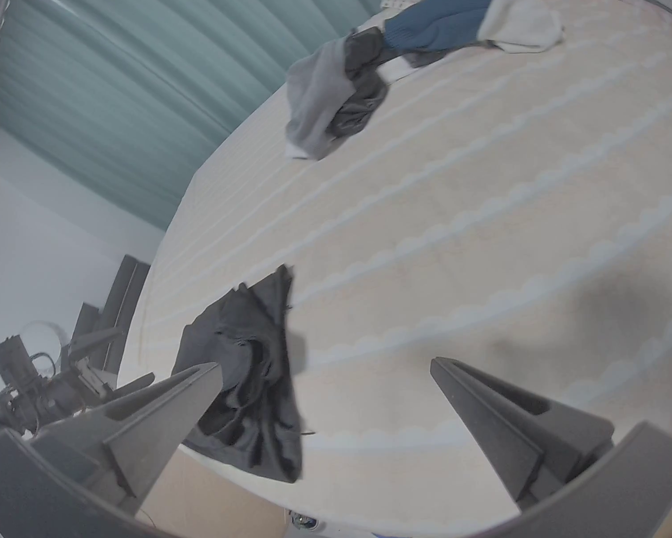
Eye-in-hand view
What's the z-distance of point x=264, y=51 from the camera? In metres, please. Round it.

0.96 metres.

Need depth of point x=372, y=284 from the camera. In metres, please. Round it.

0.22 metres.

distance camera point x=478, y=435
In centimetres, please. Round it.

6 centimetres.

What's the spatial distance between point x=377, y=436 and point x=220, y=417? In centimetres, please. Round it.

21 centimetres.

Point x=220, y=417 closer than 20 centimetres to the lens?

No.

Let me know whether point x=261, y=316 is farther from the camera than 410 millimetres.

No.

